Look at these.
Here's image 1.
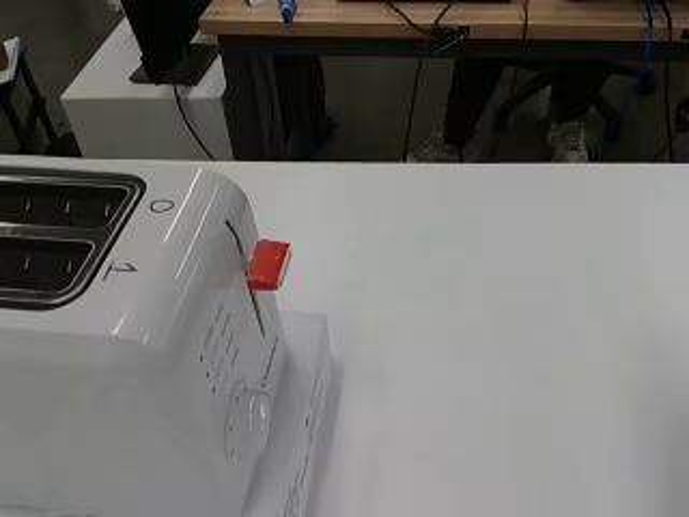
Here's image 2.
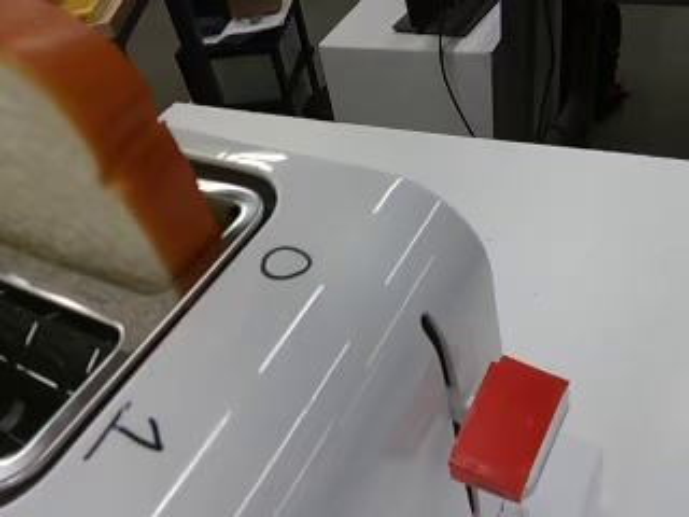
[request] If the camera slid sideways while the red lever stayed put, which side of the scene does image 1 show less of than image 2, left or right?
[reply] Left.
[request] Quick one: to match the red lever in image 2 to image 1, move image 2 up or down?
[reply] Up.
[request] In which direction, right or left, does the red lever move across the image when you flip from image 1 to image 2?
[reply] Right.
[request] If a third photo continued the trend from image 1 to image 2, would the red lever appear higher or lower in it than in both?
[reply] Lower.
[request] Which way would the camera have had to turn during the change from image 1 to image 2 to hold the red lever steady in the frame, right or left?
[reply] Right.
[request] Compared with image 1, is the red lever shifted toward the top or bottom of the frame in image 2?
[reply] Bottom.
